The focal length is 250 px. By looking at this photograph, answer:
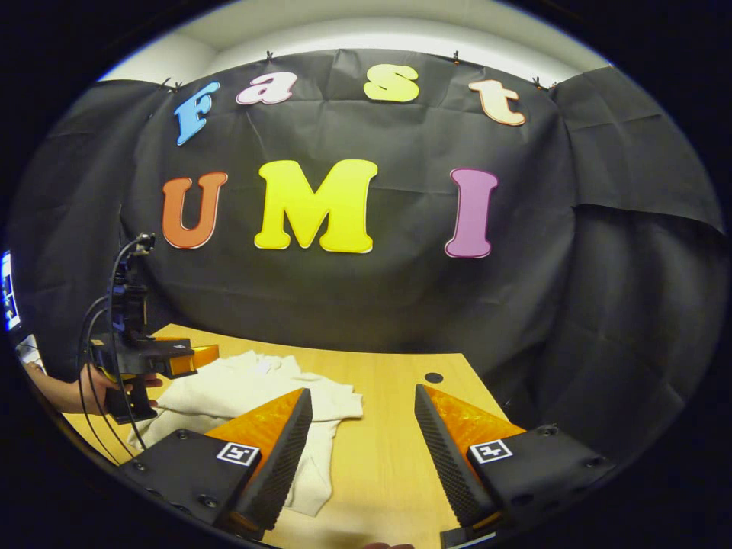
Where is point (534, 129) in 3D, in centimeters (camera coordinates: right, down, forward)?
(64.2, -63.9, 59.6)

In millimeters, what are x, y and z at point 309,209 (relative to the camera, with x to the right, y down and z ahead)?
(-167, -222, 694)

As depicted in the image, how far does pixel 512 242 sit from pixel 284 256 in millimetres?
733

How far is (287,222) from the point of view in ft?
2.303

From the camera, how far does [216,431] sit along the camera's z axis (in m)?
0.077

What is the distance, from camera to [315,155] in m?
0.671

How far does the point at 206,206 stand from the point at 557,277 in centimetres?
126.7

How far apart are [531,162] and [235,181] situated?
3.372 feet

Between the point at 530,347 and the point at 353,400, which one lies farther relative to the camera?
the point at 530,347

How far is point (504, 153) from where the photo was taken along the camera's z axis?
640mm

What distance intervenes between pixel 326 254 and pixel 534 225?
0.709 metres

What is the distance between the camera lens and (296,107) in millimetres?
639

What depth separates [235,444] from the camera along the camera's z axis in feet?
0.214

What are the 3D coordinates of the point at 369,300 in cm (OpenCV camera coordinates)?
(1.1, 8.9, 74.2)

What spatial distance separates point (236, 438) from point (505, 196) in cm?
87.4

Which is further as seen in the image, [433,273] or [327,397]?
[433,273]

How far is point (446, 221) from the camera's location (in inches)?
27.37

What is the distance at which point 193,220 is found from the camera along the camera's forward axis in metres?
0.685

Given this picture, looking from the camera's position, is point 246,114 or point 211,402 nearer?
point 211,402

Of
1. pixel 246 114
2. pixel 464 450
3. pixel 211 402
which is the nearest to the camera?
pixel 464 450

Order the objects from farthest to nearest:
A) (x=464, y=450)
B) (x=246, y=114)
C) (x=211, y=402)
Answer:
(x=246, y=114) > (x=211, y=402) > (x=464, y=450)

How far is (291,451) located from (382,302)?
2.185 ft

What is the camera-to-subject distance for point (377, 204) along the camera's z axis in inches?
27.22
